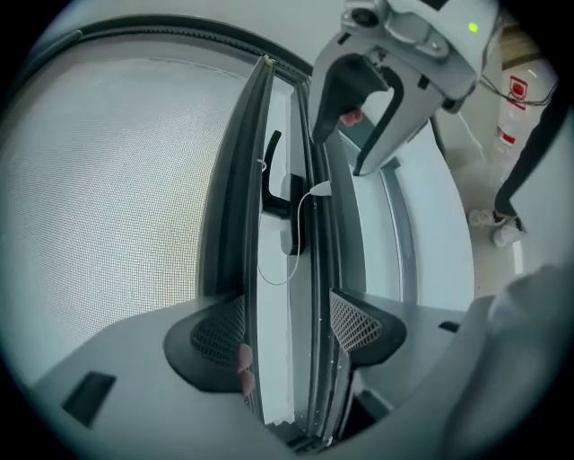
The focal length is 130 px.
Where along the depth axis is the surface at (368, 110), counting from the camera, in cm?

roughly 38.6 cm

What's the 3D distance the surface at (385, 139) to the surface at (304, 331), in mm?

roughly 215 mm

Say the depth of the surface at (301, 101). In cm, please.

roughly 23.5 cm

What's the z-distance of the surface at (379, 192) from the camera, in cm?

roughly 64.0 cm

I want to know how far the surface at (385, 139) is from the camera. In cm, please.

roughly 7.7 cm

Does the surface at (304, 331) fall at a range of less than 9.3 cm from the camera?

no

